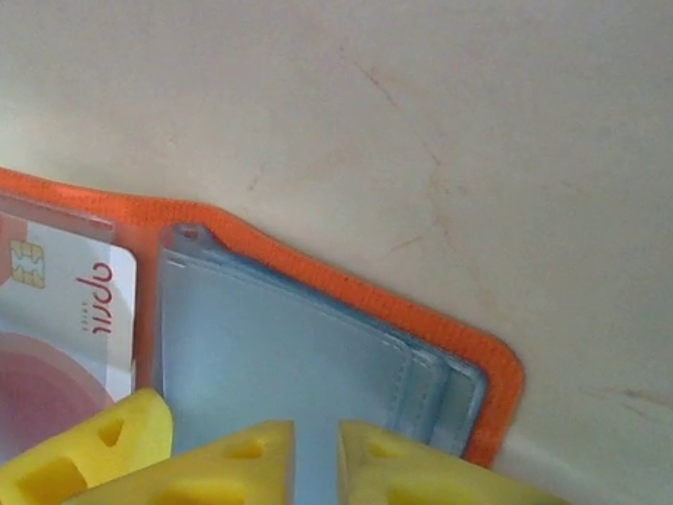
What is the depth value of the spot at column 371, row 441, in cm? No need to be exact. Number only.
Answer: 8
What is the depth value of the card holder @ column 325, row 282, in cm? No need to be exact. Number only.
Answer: 11
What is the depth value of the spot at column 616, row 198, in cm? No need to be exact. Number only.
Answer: 8
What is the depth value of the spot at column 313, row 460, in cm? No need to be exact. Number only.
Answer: 12
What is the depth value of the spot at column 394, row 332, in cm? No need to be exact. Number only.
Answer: 10
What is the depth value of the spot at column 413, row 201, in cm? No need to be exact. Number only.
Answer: 10
